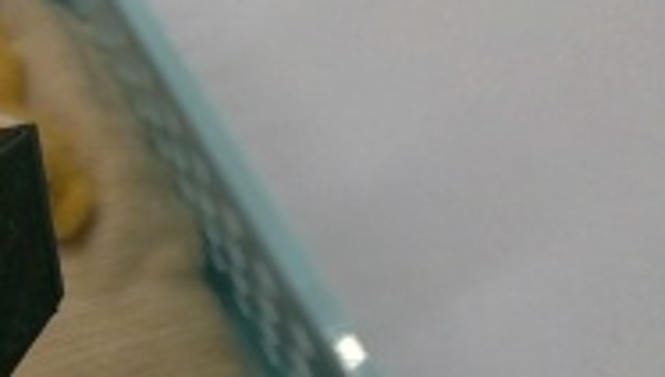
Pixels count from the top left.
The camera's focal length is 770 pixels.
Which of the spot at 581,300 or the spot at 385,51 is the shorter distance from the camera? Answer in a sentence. Depth-wise, of the spot at 581,300 and the spot at 385,51, the nearer is the spot at 581,300.
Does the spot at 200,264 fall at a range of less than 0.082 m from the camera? no
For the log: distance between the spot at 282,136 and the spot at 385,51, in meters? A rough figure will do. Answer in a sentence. The spot at 385,51 lies at a distance from the spot at 282,136 of about 0.05 m.
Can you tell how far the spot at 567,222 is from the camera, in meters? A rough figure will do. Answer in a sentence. Looking through the camera, the spot at 567,222 is about 0.24 m away.
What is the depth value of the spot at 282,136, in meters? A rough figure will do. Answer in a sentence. Seen from the camera, the spot at 282,136 lies at a depth of 0.26 m.
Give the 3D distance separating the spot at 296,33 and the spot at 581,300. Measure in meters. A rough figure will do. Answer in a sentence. Measured point to point, the spot at 296,33 and the spot at 581,300 are 0.14 m apart.
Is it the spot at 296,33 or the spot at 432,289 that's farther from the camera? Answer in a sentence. Of the spot at 296,33 and the spot at 432,289, the one farther from the camera is the spot at 296,33.
